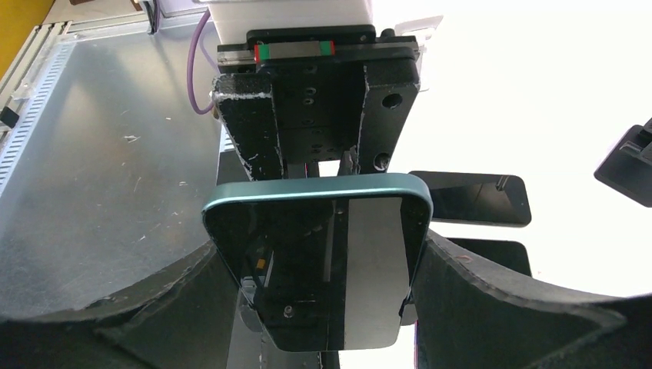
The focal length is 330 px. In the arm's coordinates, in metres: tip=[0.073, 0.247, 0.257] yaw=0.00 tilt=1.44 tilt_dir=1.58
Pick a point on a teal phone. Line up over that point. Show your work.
Teal phone: pixel (317, 237)
Going straight down, the gripper lands at: (345, 324)
Gap right in the image ~ 0.000 m
Gap up in the image ~ -0.018 m (as if seen from straight overhead; perspective puts the point's pixel above the landing spot)
Image right, in the arm's axes = (cos(yaw), sin(yaw)) = (cos(0.00), sin(0.00)) = (1.000, 0.000)
Image up, in the arm's axes = (-sin(yaw), cos(yaw)) = (0.000, 1.000)
Move = gap right * image right + gap up * image up = 0.000 * (1.000, 0.000) + (-0.018) * (0.000, 1.000) = (0.000, -0.018) m
New position = tip + move = (0.073, 0.247) + (0.000, -0.018) = (0.073, 0.229) m
Length of the move = sqrt(0.000**2 + (-0.018)**2) = 0.018 m
Already lined up (within 0.02 m)? 0.018 < 0.02, so yes
